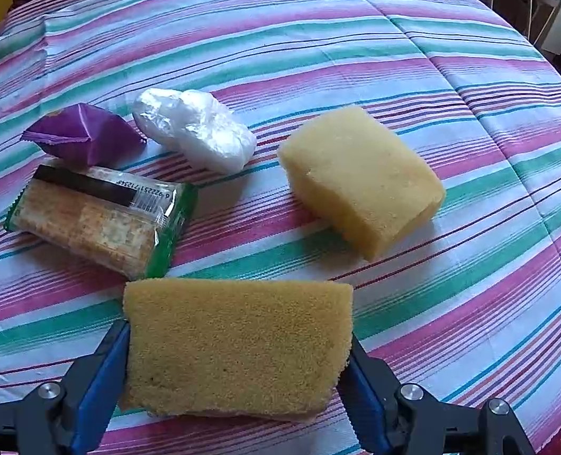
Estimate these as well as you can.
Q1. what is distance of the spot at pixel column 407, row 444 to the camera
Use inches.
A1. About 2.2 inches.

Q2. Are the camera and the spot at pixel column 216, row 172 separated by more than 10 inches?
A2. No.

Q3. The spot at pixel column 186, row 259 or the spot at pixel column 293, row 398, farther from camera?
A3. The spot at pixel column 186, row 259.

Q4. Find the depth of the spot at pixel column 374, row 161. Use inches.
A4. About 5.5 inches.

Q5. distance the spot at pixel column 407, row 444 and the spot at pixel column 293, row 398
Use inches.
A5. About 1.5 inches.

Q6. Where along the depth axis is the spot at pixel column 206, row 257, counting from the camera, in inches?
A6. About 6.0 inches.

Q7. what is distance between the spot at pixel column 287, row 226 and the spot at pixel column 206, row 257
Use inches.
A7. About 1.7 inches.

Q8. Give me the range from the camera to the spot at pixel column 287, row 226. Use inches.
A8. About 6.4 inches.

